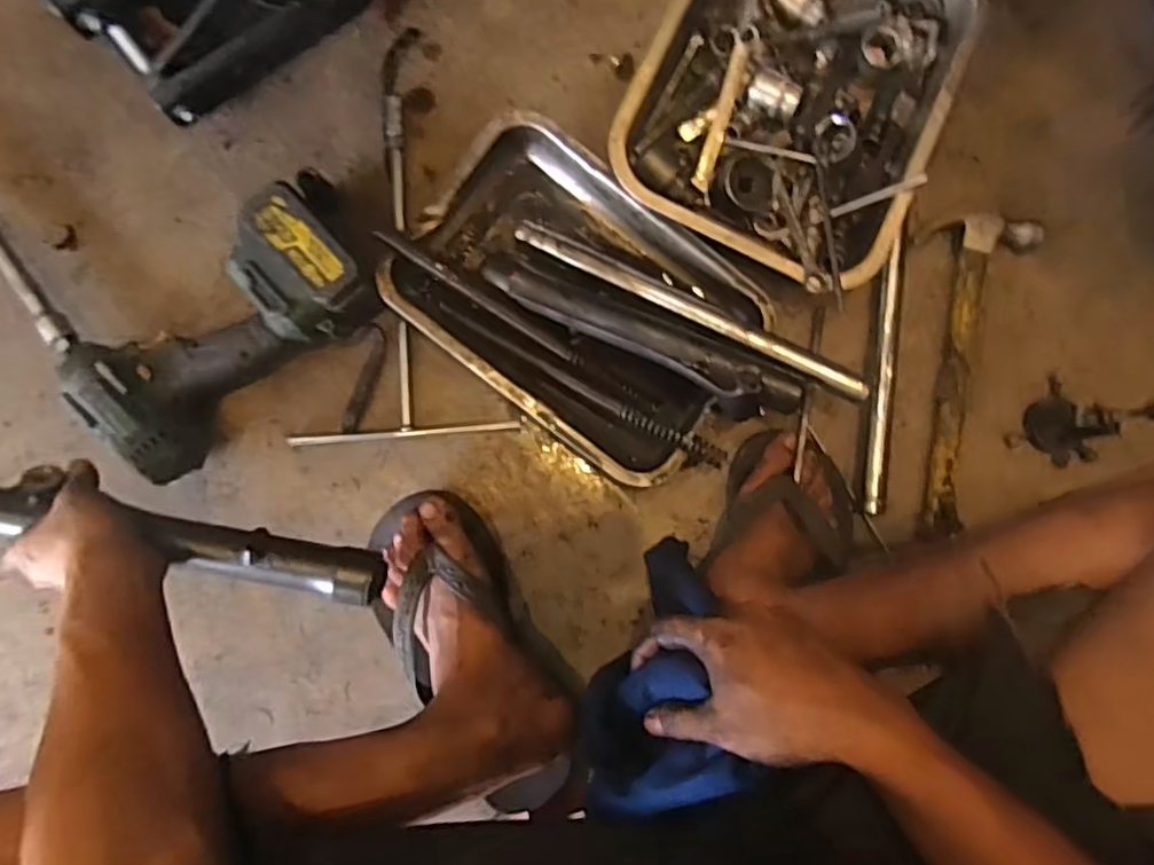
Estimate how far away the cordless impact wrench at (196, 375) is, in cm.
62.0
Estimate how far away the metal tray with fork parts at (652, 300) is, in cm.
65.0
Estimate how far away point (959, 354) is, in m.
0.71
